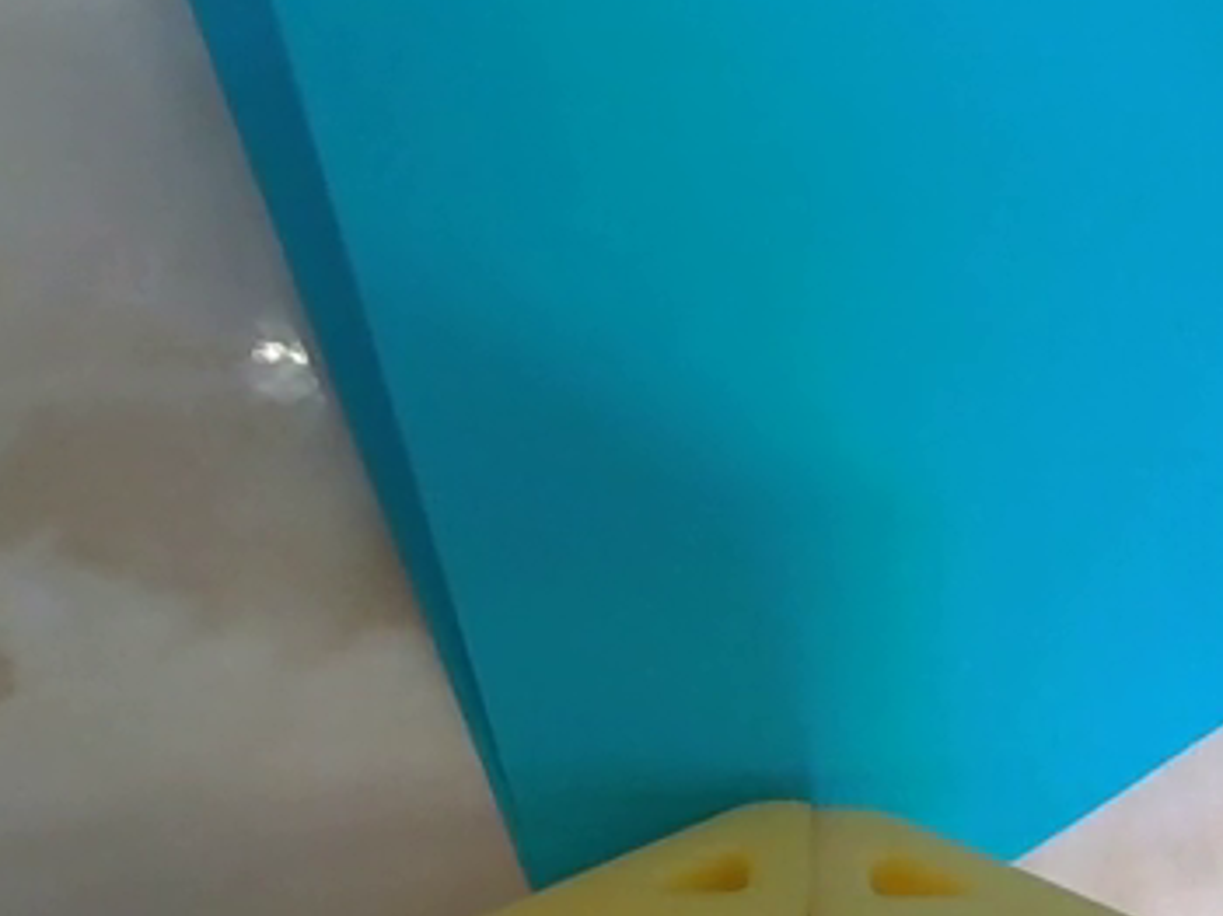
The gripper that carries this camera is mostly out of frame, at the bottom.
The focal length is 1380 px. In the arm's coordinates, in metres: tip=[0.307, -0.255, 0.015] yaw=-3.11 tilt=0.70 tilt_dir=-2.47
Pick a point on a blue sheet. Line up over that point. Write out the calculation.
Blue sheet: pixel (1046, 85)
Where the gripper would land: (792, 863)
Error right in the image ≈ 0.019 m
Error up in the image ≈ 0.054 m
Image right, in the arm's axes = (cos(yaw), sin(yaw)) = (cos(-3.11), sin(-3.11)) = (-1.000, -0.032)
Image up, in the arm's axes = (-sin(yaw), cos(yaw)) = (0.032, -1.000)
Move = error right * image right + error up * image up = 0.019 * (-1.000, -0.032) + 0.054 * (0.032, -1.000) = (-0.017, -0.055) m
Target = tip + move = (0.307, -0.255) + (-0.017, -0.055) = (0.290, -0.310) m
Length of the move = sqrt((-0.017)^2 + (-0.055)^2) = 0.058 m
Lined up already (within 0.02 m)? 0.058 >= 0.02, so no
